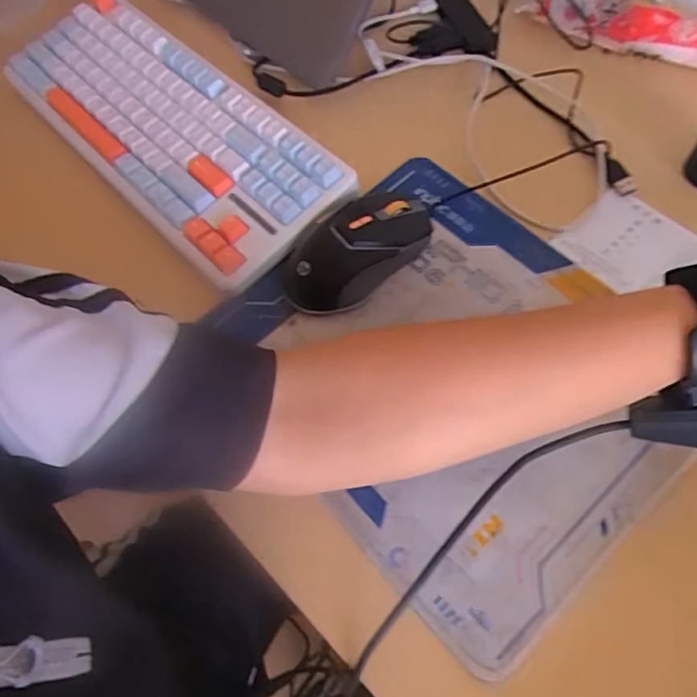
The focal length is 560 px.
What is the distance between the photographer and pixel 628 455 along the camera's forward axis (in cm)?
33.1

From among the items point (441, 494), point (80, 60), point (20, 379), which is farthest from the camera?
point (80, 60)

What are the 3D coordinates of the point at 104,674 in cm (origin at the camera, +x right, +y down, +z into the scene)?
(-11.7, 15.7, 27.2)

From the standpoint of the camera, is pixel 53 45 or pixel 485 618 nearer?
pixel 485 618

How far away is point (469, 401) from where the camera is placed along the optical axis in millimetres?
272

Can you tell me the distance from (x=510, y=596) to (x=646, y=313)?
0.560ft

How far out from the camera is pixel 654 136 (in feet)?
1.560

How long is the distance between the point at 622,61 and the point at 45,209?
563 mm

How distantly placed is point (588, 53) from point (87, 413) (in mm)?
520

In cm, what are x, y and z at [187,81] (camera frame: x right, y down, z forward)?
(-14.0, -23.2, 48.9)

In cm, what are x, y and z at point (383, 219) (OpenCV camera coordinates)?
(2.5, -9.1, 39.7)

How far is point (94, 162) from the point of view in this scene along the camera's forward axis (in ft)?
1.600

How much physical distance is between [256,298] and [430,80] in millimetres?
262

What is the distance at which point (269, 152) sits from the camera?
44.1 centimetres

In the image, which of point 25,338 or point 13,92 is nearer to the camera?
point 25,338

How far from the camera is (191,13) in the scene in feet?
1.928

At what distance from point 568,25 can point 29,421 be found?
546mm

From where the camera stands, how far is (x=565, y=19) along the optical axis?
51.1 cm

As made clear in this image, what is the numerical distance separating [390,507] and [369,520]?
1.5 cm

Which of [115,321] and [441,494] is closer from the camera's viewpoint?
[115,321]

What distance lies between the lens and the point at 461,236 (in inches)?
16.66

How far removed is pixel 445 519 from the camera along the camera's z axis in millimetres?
330

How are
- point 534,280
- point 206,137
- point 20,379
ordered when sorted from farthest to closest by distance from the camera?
point 206,137 > point 534,280 > point 20,379
